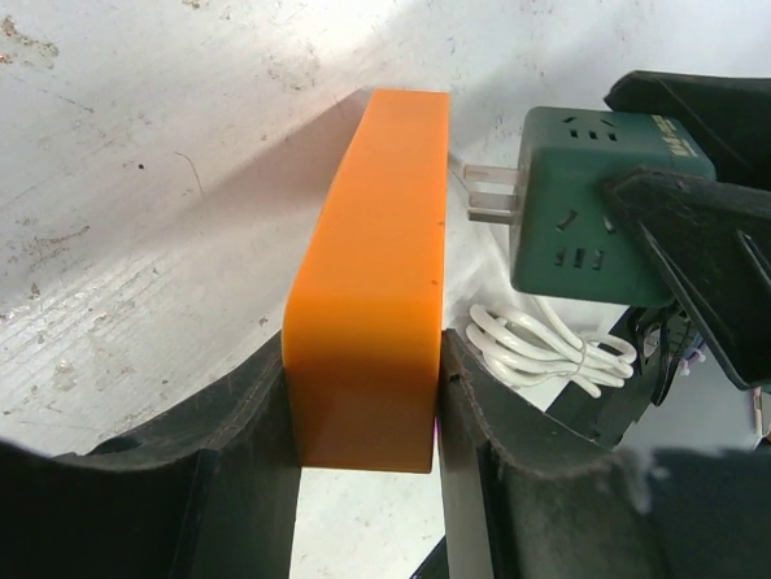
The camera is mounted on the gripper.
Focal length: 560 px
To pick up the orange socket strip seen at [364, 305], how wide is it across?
0.030m
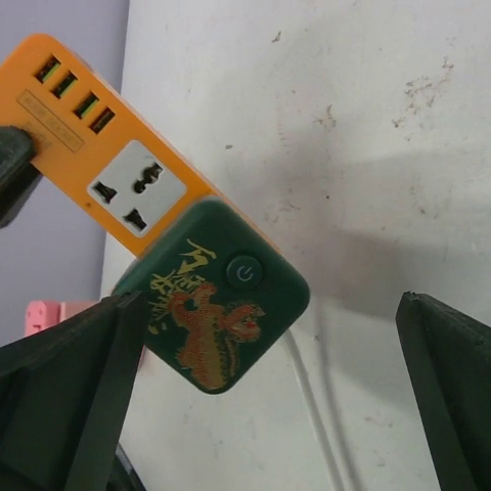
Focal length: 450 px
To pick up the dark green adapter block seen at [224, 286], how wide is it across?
0.056m
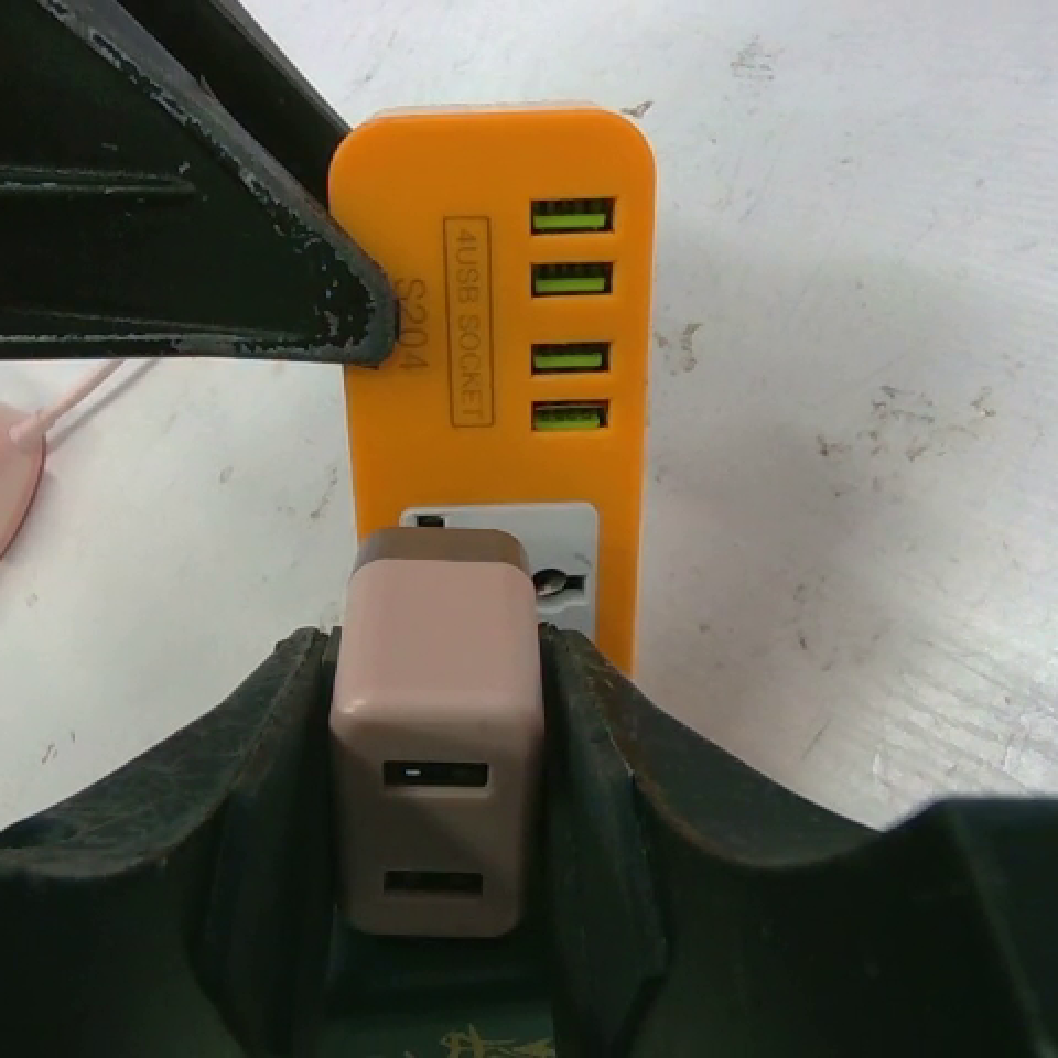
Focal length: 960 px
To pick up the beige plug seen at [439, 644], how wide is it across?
0.025m
